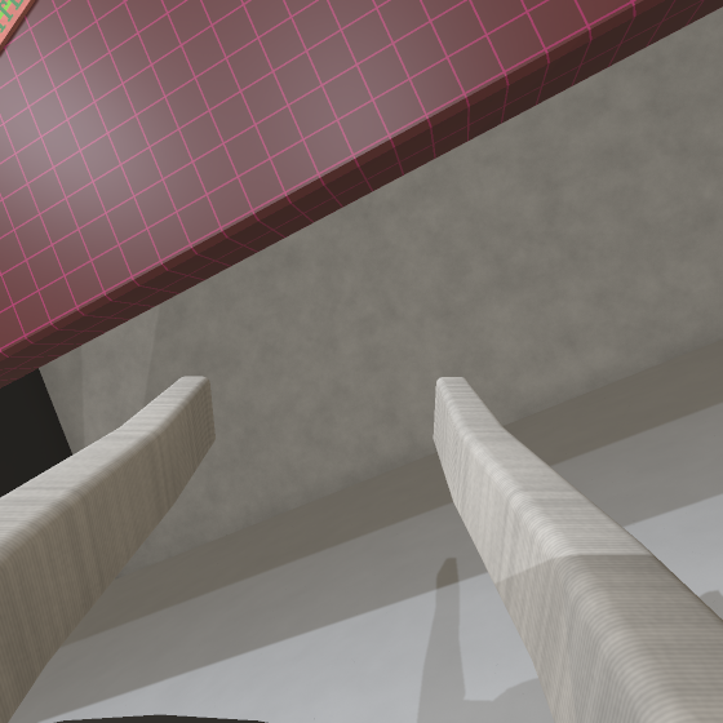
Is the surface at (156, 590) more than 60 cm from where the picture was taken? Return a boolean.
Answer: true
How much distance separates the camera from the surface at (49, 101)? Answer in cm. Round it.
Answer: 17
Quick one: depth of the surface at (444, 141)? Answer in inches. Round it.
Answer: 6
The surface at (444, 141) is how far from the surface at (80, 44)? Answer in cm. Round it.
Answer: 13
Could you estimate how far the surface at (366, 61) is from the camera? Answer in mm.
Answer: 148
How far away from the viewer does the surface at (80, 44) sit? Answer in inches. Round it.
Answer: 7
